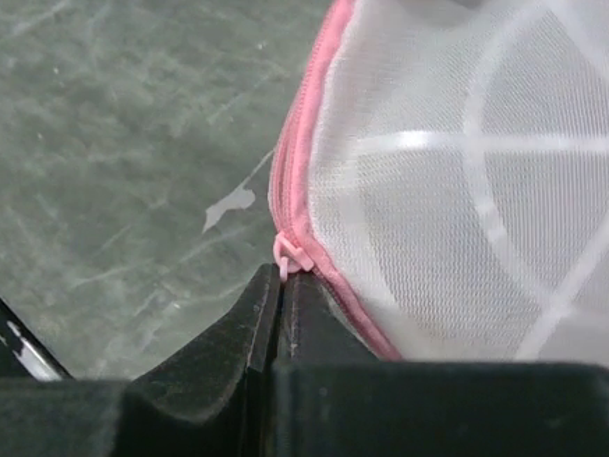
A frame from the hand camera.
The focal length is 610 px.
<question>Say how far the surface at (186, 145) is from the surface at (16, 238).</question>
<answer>112 millimetres</answer>
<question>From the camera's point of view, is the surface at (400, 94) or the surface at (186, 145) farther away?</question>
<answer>The surface at (186, 145)</answer>
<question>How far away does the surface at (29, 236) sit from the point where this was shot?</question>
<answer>347 millimetres</answer>
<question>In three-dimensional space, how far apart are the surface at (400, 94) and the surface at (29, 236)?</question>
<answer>281 millimetres</answer>
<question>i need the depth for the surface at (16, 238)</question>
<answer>349 millimetres</answer>
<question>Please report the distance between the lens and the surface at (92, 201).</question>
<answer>345 millimetres</answer>
